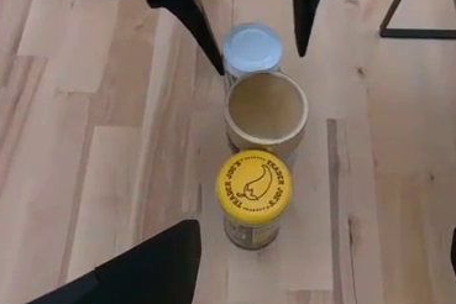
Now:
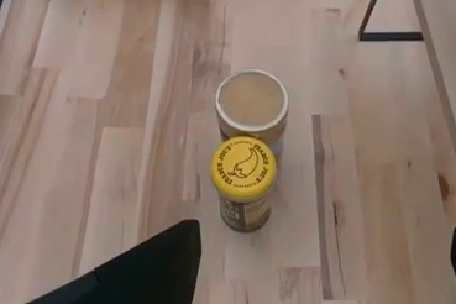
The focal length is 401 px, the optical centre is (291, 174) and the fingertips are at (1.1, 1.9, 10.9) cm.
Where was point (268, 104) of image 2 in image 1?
[285, 114]
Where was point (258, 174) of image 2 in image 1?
[272, 196]
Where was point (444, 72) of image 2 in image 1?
out of view
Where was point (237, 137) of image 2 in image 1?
[249, 151]
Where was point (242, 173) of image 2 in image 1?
[254, 195]
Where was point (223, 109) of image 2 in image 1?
[232, 118]
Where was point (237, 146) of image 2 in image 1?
[248, 162]
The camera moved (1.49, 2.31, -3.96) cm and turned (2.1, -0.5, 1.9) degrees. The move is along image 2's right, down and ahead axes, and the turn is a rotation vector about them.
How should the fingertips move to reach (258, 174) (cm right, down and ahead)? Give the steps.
In image 1: (272, 196)
Lens distortion: small
With the camera's turn undone = (272, 196) rotated by (-2.1, 0.5, -1.9) degrees = (276, 211)
Shift in y = 211 - 174 = 37 px
Pixels from centre = 211 - 174 = 37 px
Depth = (focal length × move down - pixels from centre × move ahead) / shift = (401 × 2.31 - 37 × (-3.96)) / 37 = (926.31 - (-146.52)) / 37 = 1072.83 / 37 = 29.0 cm
Right of the camera = (x - centre x) × depth / focal length = (258 - 291) × 29.0 / 401 = -2.4 cm
Down from the camera = (y - centre y) × depth / focal length = (174 - 174) × 29.0 / 401 = 0.0 cm
From the fingertips = (right, down, depth) - fingertips = (-2.4, 0.0, 29.0) - (1.1, 1.9, 10.9) = (-3.5, -1.9, 18.1) cm
If I closed now, would that point be between the fingertips? no
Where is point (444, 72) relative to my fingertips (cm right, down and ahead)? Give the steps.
In image 1: out of view, so can't triangulate
Depth by eye ≈ 29.7 cm
Right of the camera = (x - centre x) × depth / focal length = (444 - 291) × 29.7 / 401 = 11.3 cm
Down from the camera = (y - centre y) × depth / focal length = (72 - 174) × 29.7 / 401 = -7.6 cm
From the fingertips = (right, down, depth) - fingertips = (11.3, -7.6, 29.7) - (1.1, 1.9, 10.9) = (10.2, -9.5, 18.8) cm
If I closed now, would that point be between the fingertips? no
